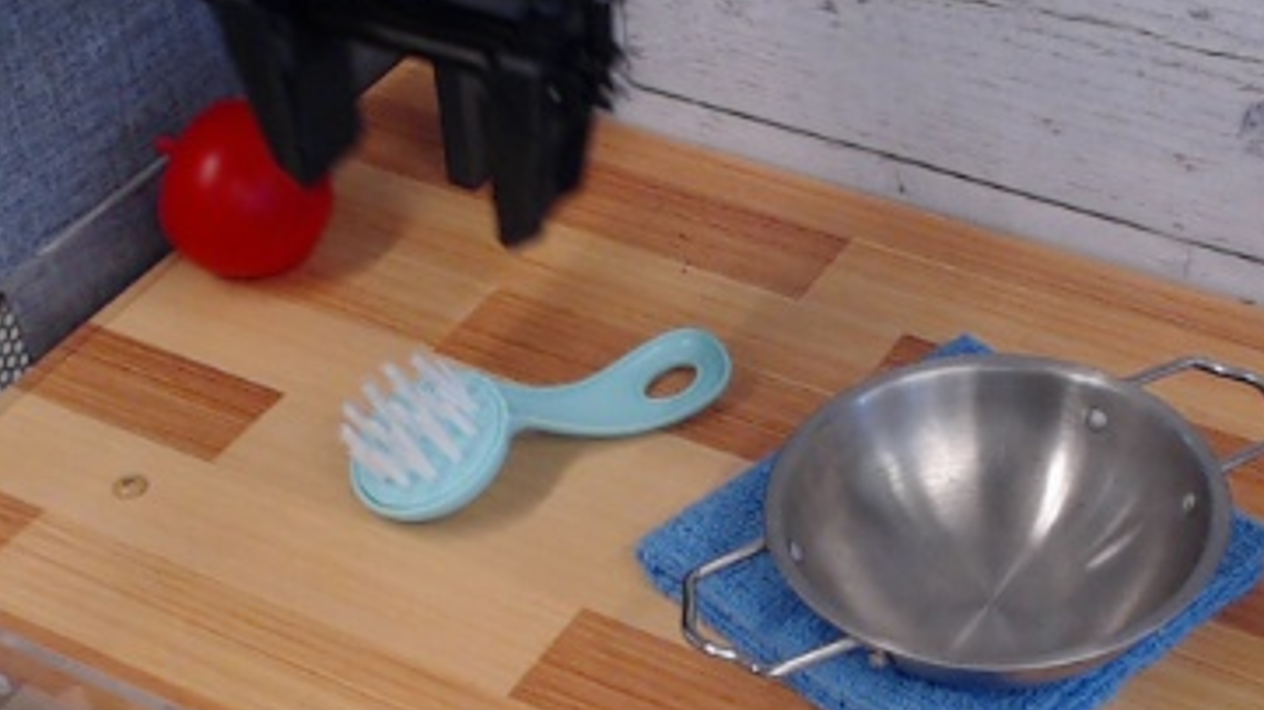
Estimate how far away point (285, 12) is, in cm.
46.0
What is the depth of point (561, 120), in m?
0.455
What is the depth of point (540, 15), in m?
0.444
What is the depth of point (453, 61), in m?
0.458
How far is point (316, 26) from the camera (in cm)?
46.6
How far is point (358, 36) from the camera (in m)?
0.463
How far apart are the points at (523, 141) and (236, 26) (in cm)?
6.9
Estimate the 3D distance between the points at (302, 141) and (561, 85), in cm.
7.3
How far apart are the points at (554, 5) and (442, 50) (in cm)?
2.8
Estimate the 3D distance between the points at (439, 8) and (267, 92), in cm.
4.6
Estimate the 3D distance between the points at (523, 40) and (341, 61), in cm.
6.8
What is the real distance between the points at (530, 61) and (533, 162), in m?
0.024
